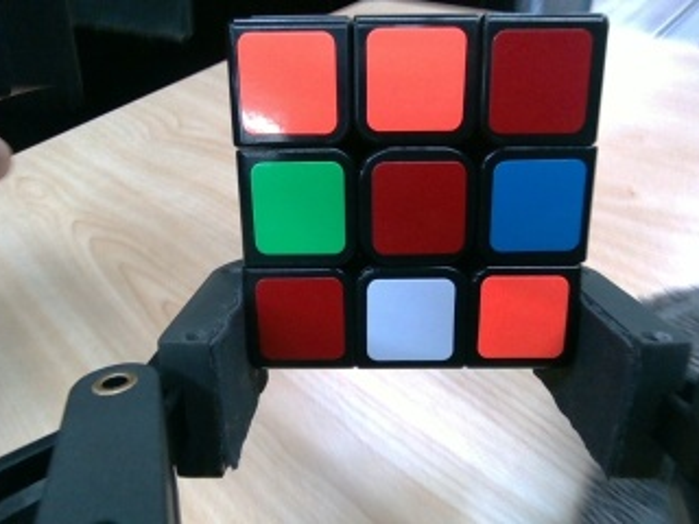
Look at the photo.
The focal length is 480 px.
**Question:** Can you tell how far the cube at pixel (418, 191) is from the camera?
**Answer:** 3.0 in

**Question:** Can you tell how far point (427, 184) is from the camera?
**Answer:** 3.0 in

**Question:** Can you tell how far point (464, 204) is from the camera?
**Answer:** 3.0 in

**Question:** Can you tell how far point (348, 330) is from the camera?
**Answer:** 3.2 in

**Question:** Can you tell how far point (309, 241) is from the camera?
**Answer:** 3.1 in

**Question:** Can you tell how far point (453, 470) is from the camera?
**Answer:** 6.8 in

